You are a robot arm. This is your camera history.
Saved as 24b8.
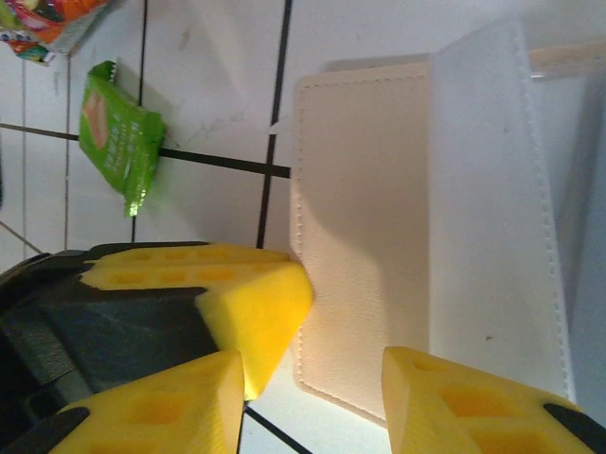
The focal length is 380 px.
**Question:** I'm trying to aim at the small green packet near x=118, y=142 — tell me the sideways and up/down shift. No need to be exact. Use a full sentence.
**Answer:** To line the gripper up with the small green packet near x=118, y=142, it should move 9 cm to the left and 3 cm up.

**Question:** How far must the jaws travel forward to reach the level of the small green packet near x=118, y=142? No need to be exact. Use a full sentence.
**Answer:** The remaining forward travel before the fingers are even with the small green packet near x=118, y=142 is 11 cm.

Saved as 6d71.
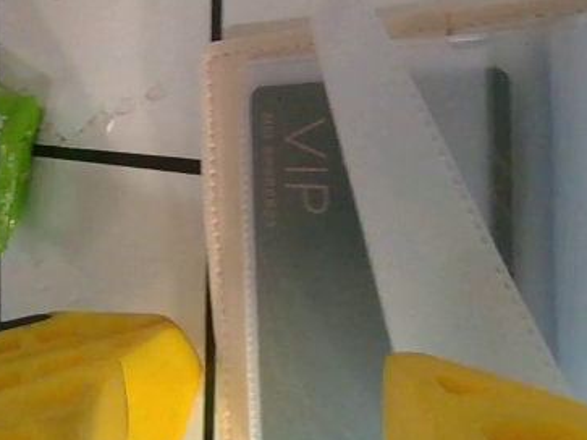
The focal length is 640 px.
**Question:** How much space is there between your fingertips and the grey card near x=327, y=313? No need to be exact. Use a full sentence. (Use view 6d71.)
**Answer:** Measured at the fingertips, my distance to the grey card near x=327, y=313 is 4 cm.

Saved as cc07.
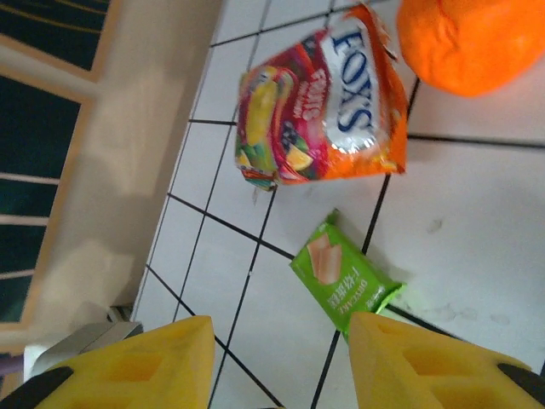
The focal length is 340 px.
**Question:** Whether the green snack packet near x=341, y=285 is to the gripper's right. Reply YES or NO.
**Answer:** YES

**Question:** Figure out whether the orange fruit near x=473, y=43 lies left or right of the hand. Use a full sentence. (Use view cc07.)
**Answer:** With respect to the fingers, the orange fruit near x=473, y=43 is located on the right.

